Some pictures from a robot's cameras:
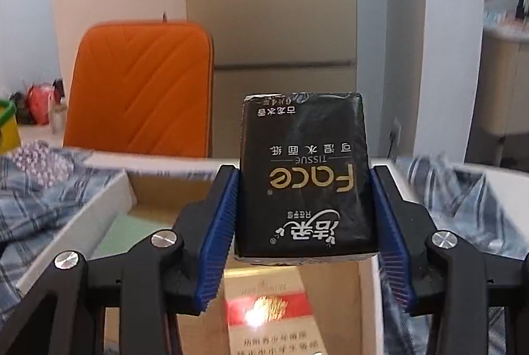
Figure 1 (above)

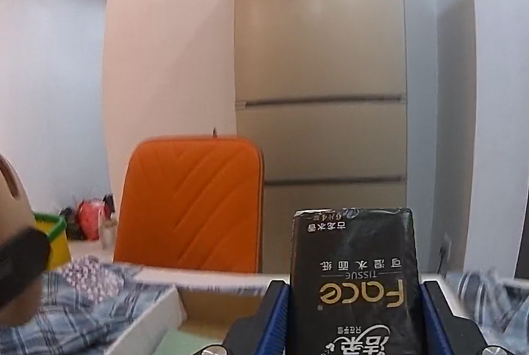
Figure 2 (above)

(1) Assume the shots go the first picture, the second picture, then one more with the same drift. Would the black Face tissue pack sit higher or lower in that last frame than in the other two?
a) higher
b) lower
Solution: b)
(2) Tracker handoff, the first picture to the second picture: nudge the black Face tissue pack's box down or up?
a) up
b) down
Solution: b)
